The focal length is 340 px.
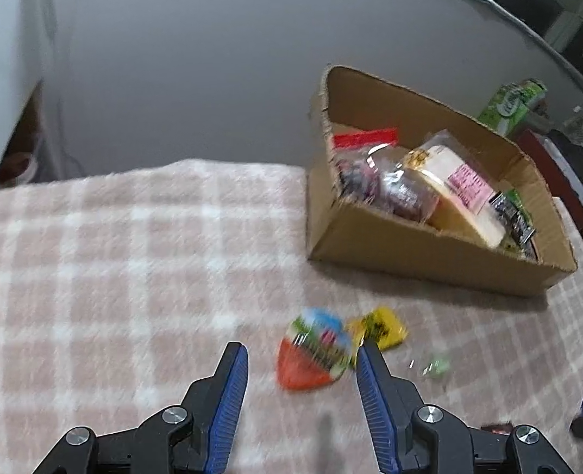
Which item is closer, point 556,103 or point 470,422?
point 470,422

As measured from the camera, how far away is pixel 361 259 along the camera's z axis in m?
0.216

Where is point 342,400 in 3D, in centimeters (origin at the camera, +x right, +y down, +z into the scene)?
(2.9, 9.4, 17.5)

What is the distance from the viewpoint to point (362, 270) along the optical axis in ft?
0.755

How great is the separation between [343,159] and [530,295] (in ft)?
0.770

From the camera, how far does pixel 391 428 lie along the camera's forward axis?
71 mm

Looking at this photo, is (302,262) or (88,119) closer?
(302,262)

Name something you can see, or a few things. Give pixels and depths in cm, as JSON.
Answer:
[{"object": "pink checked cloth", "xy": [91, 257], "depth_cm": 17.9}, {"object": "small green candy", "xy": [436, 368], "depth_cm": 19.4}, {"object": "egg-shaped sweet", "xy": [315, 355], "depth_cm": 17.0}, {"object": "yellow packet", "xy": [378, 328], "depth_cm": 19.9}]

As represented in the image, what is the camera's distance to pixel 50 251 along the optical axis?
0.171 metres

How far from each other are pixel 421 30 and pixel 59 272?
748mm

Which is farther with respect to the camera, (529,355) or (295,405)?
(529,355)

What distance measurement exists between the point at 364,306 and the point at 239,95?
570 mm

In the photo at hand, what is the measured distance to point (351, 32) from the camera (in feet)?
1.861

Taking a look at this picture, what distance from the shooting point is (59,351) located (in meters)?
0.144

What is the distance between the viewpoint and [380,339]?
0.637 ft

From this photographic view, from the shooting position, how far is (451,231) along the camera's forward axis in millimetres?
252

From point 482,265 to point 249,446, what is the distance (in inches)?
7.61

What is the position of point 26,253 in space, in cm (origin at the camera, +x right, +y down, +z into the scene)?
(-17.0, 0.6, 16.5)
